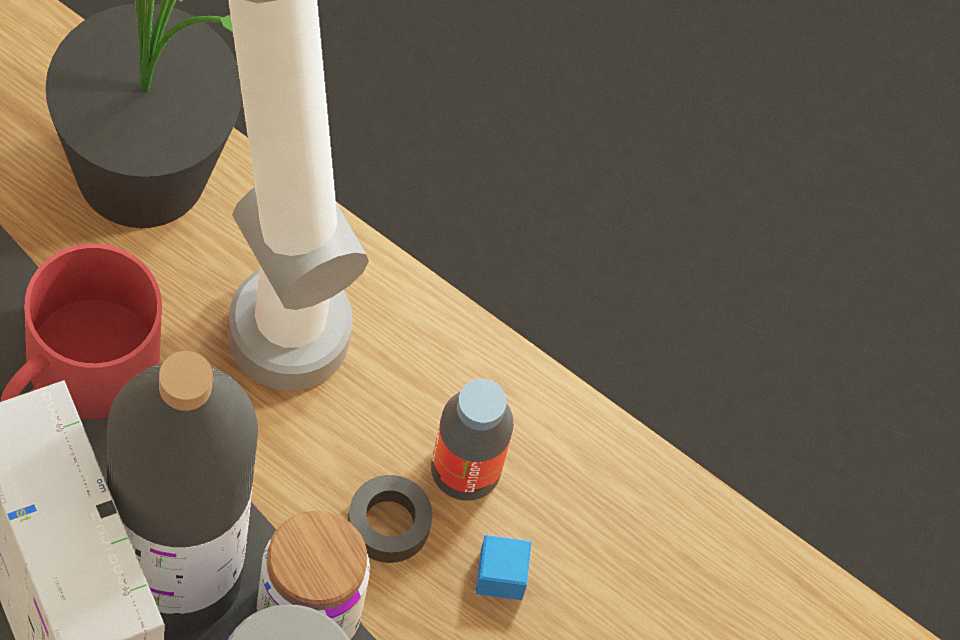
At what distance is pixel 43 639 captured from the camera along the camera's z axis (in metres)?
2.176

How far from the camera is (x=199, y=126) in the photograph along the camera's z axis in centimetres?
236.4

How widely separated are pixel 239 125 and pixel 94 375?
3.698 feet

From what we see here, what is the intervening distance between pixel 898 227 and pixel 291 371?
3.921 feet

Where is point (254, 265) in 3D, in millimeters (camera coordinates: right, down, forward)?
(-151, -36, 2453)

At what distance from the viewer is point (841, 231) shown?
345.1cm

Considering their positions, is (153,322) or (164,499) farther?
(153,322)

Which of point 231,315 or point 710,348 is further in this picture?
point 710,348

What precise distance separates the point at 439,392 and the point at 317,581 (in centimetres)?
21.8

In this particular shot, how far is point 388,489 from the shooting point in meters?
2.374

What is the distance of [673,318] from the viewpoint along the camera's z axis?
3.396 metres

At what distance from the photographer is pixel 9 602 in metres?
2.286

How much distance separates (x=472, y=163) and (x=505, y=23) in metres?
0.155

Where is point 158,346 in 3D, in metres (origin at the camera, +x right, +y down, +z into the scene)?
(-0.207, 0.017, 2.370)

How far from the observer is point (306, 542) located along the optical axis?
2.265 m

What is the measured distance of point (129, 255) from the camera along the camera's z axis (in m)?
2.354

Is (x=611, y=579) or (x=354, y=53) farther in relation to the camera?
(x=354, y=53)
